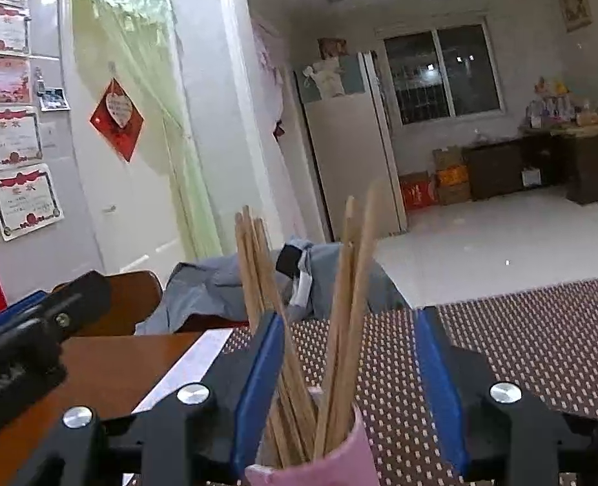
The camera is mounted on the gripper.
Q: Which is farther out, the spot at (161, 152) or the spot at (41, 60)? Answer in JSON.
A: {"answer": "spot at (161, 152)"}
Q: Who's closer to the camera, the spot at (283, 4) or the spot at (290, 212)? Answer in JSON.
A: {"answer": "spot at (290, 212)"}
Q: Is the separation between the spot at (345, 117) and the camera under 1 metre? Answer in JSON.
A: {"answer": false}
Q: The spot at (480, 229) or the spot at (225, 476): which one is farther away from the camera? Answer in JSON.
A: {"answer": "spot at (480, 229)"}
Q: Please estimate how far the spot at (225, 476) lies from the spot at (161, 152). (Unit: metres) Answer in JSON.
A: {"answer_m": 2.23}
